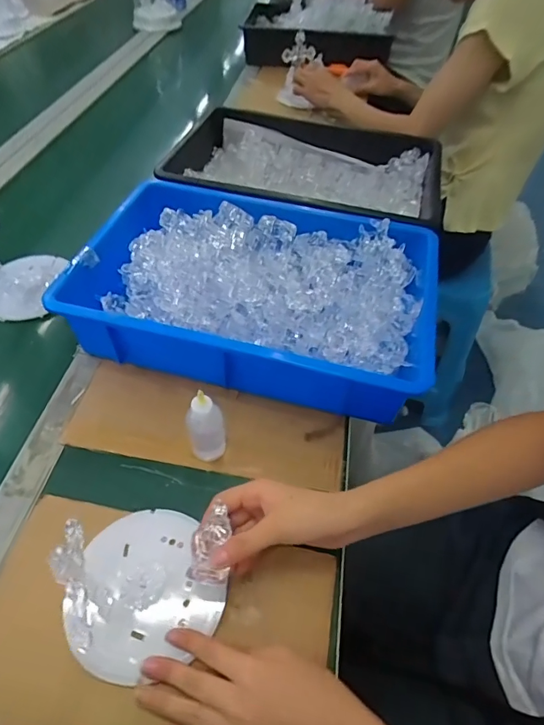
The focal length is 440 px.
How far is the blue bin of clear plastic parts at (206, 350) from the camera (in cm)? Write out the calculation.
Endpoints: (47, 288), (433, 360)
Actual size ≈ 49.0 cm
Apparent size = √((433 - 47)² + (360 - 288)²) = 393 px
Distance = focal length · actual size / apparent size = 440 · 49.0 / 393 = 54.9 cm
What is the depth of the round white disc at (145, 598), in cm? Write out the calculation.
Endpoints: (135, 512), (135, 686)
Actual size ≈ 14.8 cm
Apparent size = 686 - 512 = 174 px
Distance = focal length · actual size / apparent size = 440 · 14.8 / 174 = 37.4 cm
